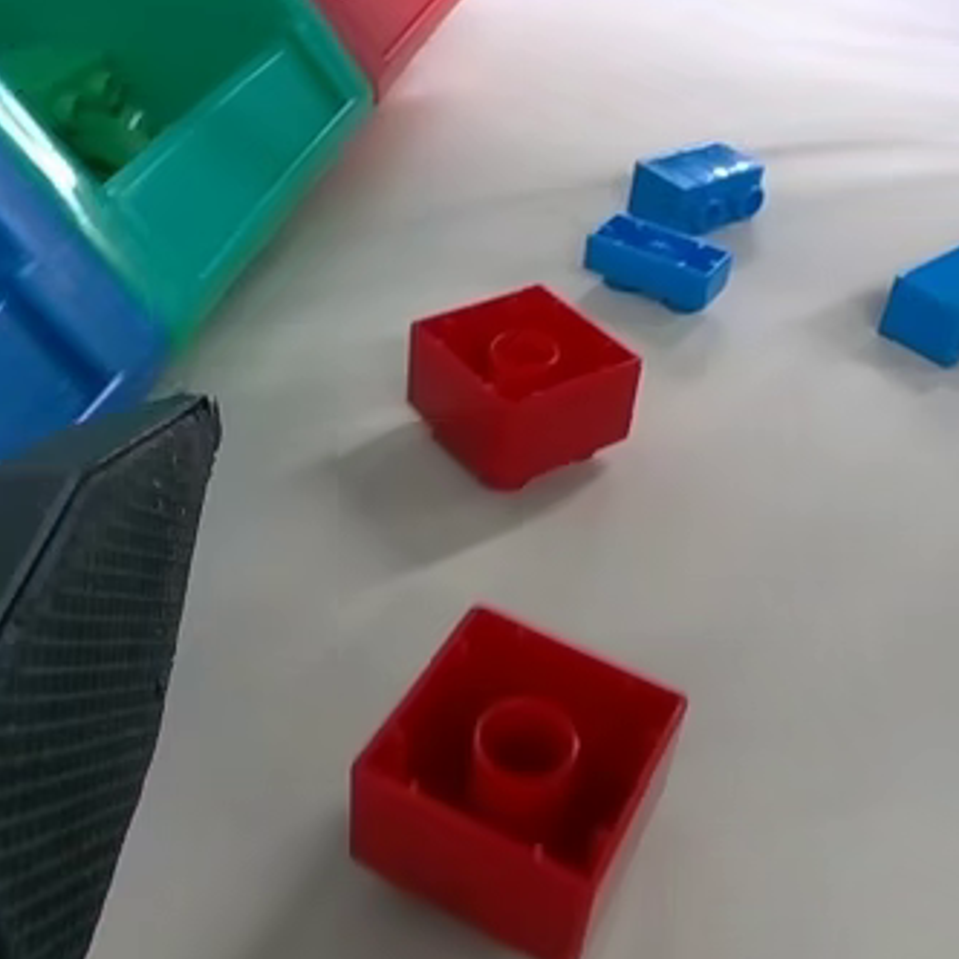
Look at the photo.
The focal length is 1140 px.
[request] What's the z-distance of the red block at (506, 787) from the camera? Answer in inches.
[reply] 5.4in
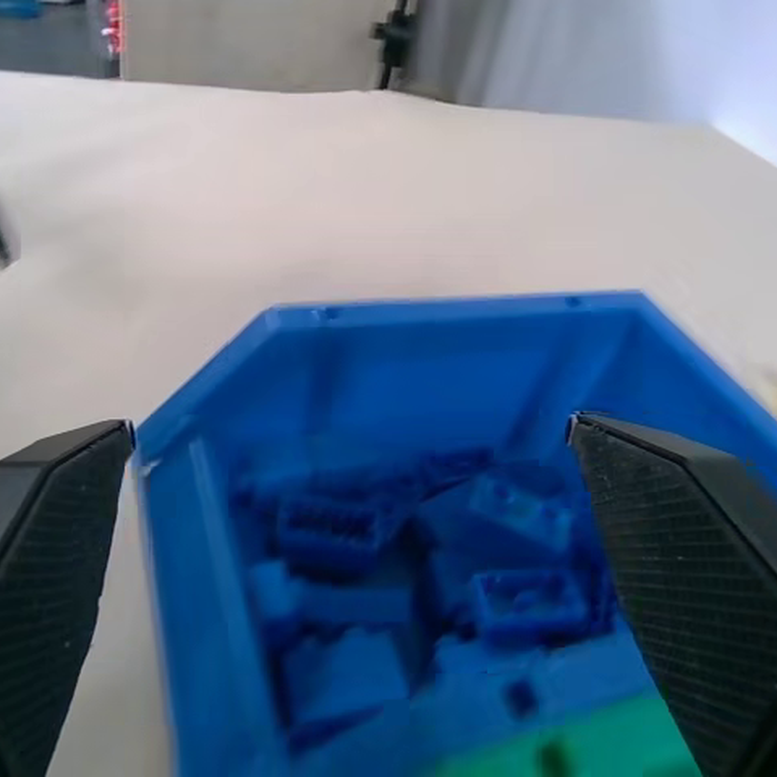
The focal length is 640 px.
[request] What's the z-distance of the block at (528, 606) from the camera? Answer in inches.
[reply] 7.7in
